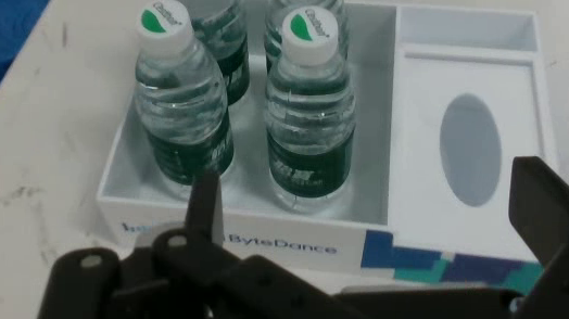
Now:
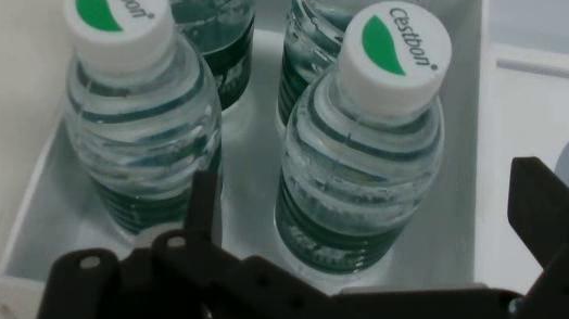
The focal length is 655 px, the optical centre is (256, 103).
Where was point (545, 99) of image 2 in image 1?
[438, 75]
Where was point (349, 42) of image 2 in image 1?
[283, 28]
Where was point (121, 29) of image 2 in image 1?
[165, 31]
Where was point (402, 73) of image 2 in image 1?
[311, 39]
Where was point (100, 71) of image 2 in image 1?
[154, 57]
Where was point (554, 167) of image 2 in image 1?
[443, 115]
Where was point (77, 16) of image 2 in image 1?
[143, 26]
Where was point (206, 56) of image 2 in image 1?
[216, 62]
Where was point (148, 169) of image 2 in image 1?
[183, 121]
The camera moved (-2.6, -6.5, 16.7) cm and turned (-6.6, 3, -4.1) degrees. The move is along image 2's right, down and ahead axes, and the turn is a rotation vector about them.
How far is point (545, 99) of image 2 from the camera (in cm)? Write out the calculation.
In image 1: (438, 75)
Lens distortion: small
Corrected for the turn = (438, 75) rotated by (6.6, -3, 4.1) degrees = (407, 12)
Shift in x = 407 − 545 = -138 px
Pixels from centre = 407 − 256 = 151 px
Depth = (focal length × move right − pixels from centre × move ahead) ÷ shift = (655 × (-2.6) − 151 × 16.7) ÷ (-138) = (-1703 − 2521.7) ÷ (-138) = -4224.7 ÷ (-138) = 30.6 cm
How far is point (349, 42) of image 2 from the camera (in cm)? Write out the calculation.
In image 1: (283, 28)
Lens distortion: small
Corrected for the turn = (283, 28) rotated by (6.6, -3, 4.1) degrees = (257, -49)
Shift in x = 257 − 349 = -92 px
Pixels from centre = 257 − 256 = 1 px
Depth = (focal length × move right − pixels from centre × move ahead) ÷ shift = (655 × (-2.6) − 1 × 16.7) ÷ (-92) = (-1703 − 16.7) ÷ (-92) = -1719.7 ÷ (-92) = 18.7 cm
